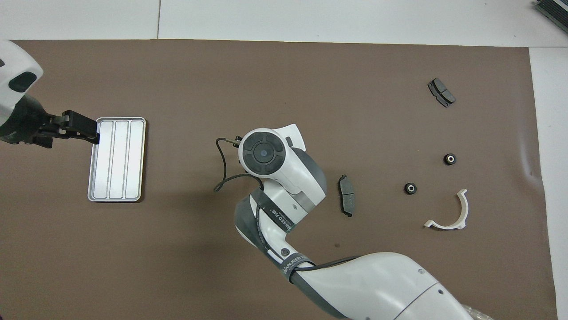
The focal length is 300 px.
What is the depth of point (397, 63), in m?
0.93
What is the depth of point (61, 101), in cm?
89.6
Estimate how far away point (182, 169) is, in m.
0.88
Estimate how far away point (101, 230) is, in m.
0.84
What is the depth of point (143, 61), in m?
0.92
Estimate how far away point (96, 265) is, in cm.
82.2
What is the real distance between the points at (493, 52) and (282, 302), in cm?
96.5
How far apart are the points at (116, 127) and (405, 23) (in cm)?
92.9
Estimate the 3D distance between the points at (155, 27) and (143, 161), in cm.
41.7
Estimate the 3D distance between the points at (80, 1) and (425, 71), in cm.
109.3
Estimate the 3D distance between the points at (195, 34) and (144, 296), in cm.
76.4
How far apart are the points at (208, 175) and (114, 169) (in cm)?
26.4
